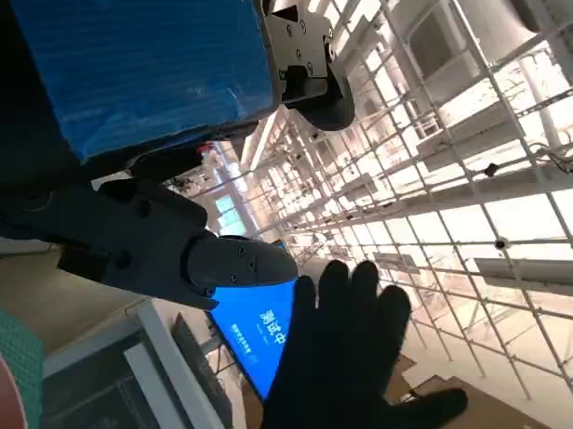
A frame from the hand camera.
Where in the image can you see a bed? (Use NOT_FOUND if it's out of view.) NOT_FOUND
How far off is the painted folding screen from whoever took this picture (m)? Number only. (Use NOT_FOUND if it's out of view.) NOT_FOUND
